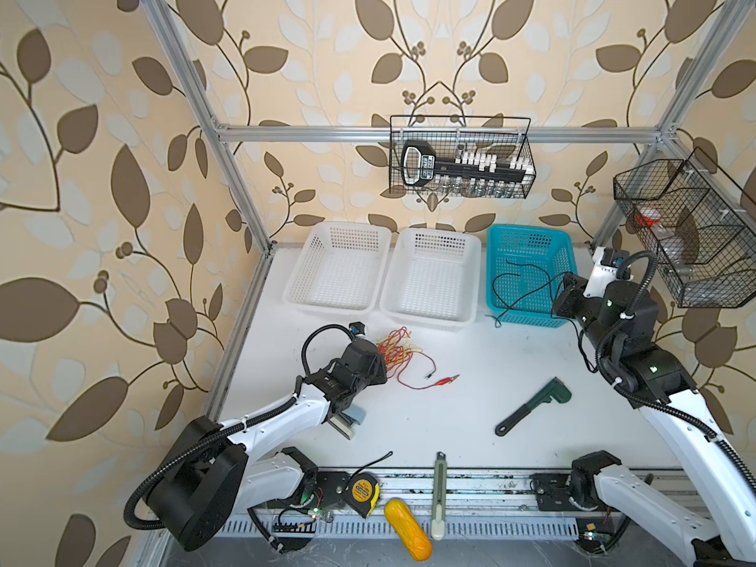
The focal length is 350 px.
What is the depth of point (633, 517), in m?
0.566
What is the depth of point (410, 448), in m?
0.815
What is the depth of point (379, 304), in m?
0.942
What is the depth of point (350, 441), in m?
0.823
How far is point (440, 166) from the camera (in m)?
0.856
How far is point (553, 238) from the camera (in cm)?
113.6
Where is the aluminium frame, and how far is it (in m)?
(699, 172), 0.791 m
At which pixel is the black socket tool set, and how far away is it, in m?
(421, 165), 0.855 m
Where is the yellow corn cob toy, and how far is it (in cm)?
(407, 526), 68.1 cm
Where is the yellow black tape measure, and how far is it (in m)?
(362, 491), 0.724 m
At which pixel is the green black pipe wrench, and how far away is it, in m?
(556, 388), 0.884 m
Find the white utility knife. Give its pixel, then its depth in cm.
(440, 465), 77.9 cm
